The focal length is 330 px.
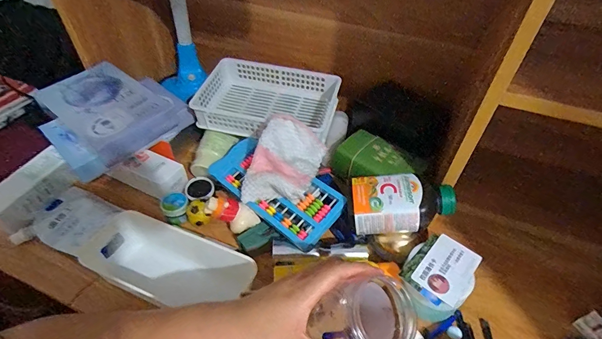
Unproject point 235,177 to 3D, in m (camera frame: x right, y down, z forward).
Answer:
(-0.103, 0.013, 0.521)

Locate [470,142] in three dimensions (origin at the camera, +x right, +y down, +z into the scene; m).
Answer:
(0.205, -0.033, 0.401)

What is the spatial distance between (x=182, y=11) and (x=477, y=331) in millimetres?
716

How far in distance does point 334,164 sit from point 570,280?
14.98 inches

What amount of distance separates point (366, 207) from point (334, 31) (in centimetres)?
39.1

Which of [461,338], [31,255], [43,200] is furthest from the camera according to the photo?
[43,200]

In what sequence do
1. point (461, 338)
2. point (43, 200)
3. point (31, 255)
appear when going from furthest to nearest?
point (43, 200)
point (31, 255)
point (461, 338)

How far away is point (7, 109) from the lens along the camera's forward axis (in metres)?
0.714

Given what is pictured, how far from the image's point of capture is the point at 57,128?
543 millimetres

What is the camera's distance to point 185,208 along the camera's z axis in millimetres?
505

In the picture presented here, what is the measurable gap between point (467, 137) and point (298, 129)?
0.232 meters

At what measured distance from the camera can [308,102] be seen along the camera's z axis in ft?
2.054

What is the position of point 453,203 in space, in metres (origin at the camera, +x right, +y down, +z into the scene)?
(0.195, 0.043, 0.423)

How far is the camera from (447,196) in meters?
0.425

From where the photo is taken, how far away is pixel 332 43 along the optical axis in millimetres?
665

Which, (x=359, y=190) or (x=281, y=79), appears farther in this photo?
(x=281, y=79)

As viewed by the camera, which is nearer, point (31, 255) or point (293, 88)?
point (31, 255)

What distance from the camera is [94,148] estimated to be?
0.487 m

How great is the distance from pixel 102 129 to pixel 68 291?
229mm

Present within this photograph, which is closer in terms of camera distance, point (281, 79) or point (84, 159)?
point (84, 159)

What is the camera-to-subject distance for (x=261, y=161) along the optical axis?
0.474 metres

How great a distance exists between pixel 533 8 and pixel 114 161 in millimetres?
554

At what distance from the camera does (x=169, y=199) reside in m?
0.503
